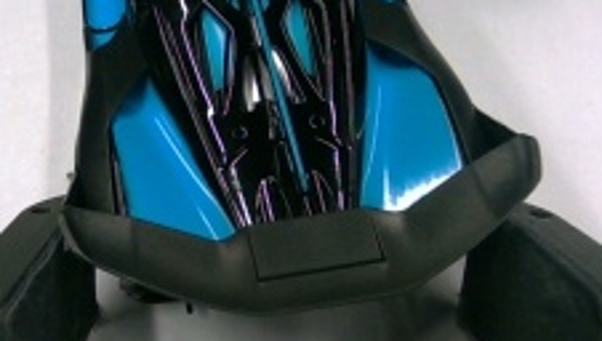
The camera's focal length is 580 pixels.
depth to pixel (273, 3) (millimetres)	90
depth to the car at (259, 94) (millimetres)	83
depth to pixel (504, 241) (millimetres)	83
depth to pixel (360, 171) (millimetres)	80
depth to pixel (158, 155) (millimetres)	78
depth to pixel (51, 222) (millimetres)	75
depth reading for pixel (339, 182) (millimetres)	79
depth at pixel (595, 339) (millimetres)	67
